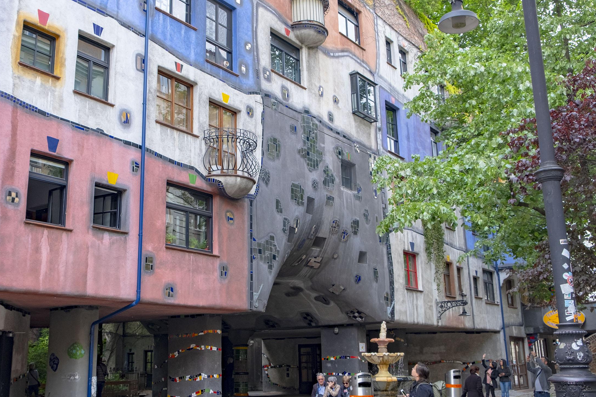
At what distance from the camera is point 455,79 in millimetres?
18028

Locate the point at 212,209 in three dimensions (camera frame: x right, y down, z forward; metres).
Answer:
(-1.99, 0.24, 15.19)

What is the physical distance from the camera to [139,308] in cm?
1434

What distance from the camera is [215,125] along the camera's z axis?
52.0ft

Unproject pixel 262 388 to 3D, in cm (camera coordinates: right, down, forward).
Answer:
(-170, 916, 3173)

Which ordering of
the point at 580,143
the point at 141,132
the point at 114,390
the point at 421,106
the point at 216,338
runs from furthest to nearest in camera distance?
1. the point at 114,390
2. the point at 421,106
3. the point at 216,338
4. the point at 141,132
5. the point at 580,143

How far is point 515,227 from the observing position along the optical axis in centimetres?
1647

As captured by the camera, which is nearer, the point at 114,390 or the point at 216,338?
the point at 216,338

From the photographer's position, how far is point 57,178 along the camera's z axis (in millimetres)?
12159

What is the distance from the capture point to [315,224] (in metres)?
18.2

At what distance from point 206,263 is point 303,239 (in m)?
4.01

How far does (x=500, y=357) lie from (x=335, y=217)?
14.6 metres

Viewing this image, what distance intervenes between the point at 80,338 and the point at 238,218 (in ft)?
14.5

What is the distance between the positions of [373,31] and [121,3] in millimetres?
11867

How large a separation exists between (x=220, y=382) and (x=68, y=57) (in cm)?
854

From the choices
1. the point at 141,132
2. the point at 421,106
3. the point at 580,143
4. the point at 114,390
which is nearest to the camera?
the point at 580,143

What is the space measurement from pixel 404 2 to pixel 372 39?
4.45m

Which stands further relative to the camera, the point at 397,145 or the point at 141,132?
the point at 397,145

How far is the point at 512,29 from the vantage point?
63.0 ft

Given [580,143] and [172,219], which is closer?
[580,143]

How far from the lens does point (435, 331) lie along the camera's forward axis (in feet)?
94.7

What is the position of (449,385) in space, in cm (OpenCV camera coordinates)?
(418, 517, 1829)

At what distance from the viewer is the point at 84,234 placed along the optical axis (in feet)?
40.2
